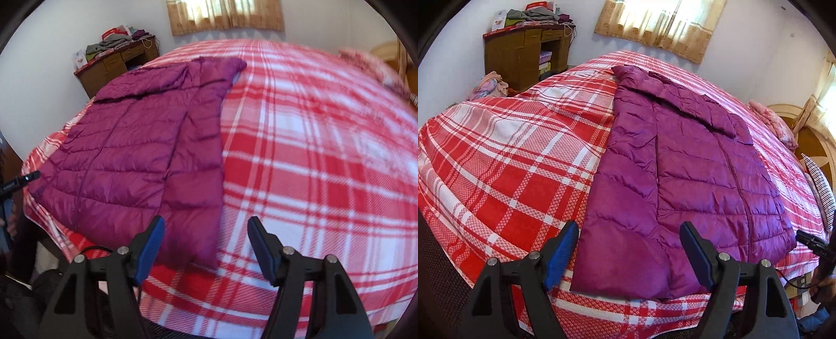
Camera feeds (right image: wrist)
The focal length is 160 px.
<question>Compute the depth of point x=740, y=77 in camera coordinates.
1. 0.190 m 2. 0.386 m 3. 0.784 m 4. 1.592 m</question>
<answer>4</answer>
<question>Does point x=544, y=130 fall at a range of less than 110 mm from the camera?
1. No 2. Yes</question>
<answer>1</answer>
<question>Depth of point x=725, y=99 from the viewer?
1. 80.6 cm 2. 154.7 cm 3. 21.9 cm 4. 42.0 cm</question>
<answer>1</answer>
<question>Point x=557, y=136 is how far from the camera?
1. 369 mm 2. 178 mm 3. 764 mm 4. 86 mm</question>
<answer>2</answer>
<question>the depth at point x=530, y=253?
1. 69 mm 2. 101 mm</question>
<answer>1</answer>
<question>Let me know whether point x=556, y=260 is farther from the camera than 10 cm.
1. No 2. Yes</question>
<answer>1</answer>
